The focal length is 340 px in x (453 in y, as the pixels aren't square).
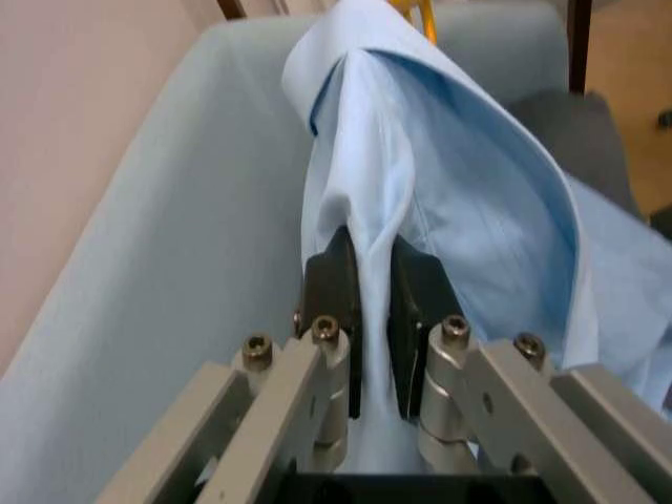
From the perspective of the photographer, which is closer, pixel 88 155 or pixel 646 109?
pixel 88 155

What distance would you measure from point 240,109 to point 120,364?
17.36 inches

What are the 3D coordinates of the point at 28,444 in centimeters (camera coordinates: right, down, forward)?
(-29.5, 13.7, 32.8)

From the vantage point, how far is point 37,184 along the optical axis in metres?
0.451

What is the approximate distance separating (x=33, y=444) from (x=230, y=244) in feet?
1.119

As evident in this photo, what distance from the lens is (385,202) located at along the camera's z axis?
0.135 m

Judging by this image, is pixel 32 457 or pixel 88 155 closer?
pixel 32 457

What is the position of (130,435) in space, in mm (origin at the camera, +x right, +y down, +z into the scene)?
(-242, 162, 405)

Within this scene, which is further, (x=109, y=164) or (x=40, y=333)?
(x=109, y=164)

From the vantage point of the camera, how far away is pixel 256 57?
70.4 centimetres

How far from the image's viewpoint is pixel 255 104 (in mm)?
732

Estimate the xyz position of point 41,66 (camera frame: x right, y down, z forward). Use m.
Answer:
(-0.412, -0.200, 0.477)

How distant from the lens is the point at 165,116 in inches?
23.11

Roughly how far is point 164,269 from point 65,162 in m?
0.185

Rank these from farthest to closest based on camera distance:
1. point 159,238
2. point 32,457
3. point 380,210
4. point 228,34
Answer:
1. point 228,34
2. point 159,238
3. point 32,457
4. point 380,210

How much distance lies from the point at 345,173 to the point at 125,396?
40.5 centimetres

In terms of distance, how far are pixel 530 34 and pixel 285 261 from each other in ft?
1.791

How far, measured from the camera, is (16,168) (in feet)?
1.419

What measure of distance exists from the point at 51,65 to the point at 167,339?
0.344 metres

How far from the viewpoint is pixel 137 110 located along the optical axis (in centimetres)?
60.9

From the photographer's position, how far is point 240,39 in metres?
0.703

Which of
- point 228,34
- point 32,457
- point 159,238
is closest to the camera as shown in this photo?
point 32,457

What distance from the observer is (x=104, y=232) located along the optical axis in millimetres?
453
